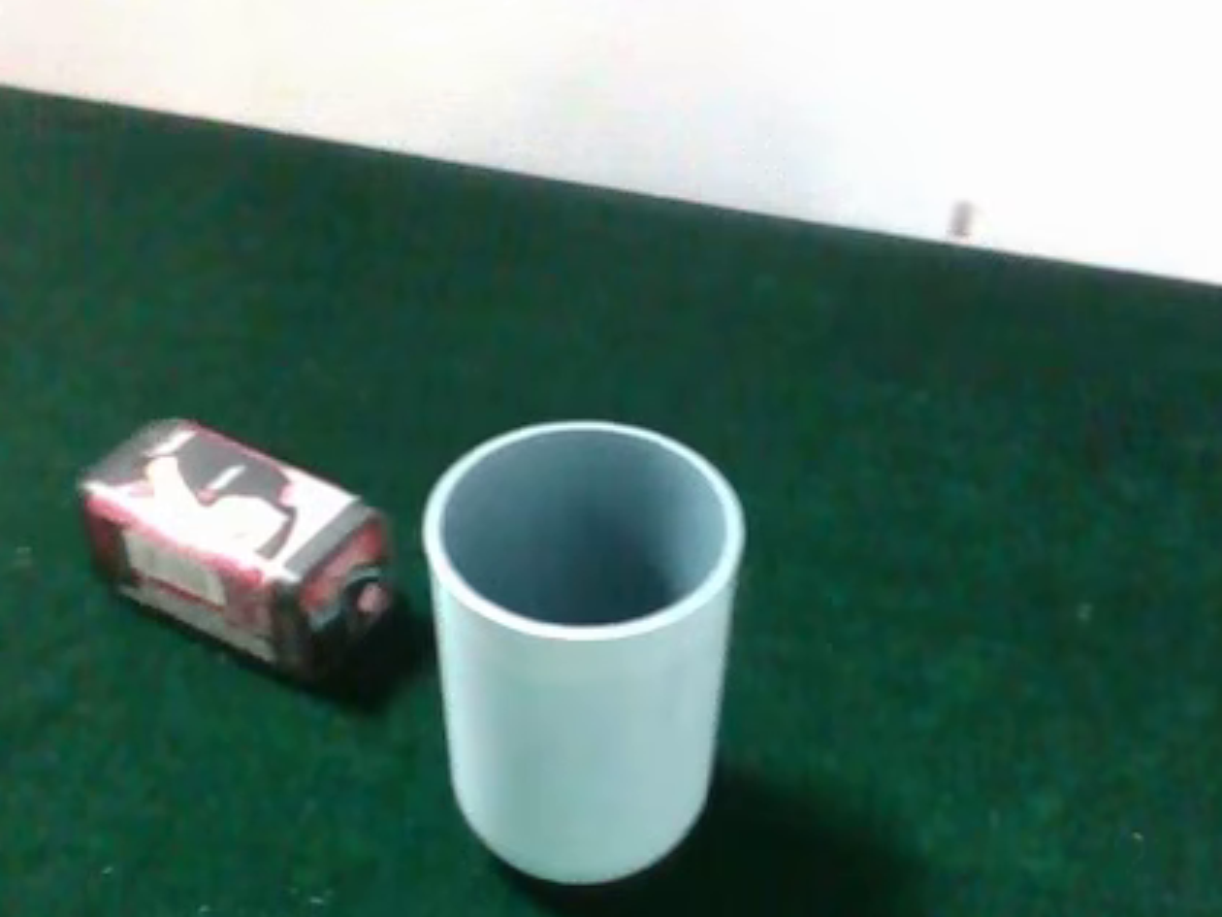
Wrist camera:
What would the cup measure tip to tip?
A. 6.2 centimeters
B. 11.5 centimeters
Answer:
B
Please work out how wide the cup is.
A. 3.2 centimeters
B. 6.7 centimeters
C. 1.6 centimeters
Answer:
B
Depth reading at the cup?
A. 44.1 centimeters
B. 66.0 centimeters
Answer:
A
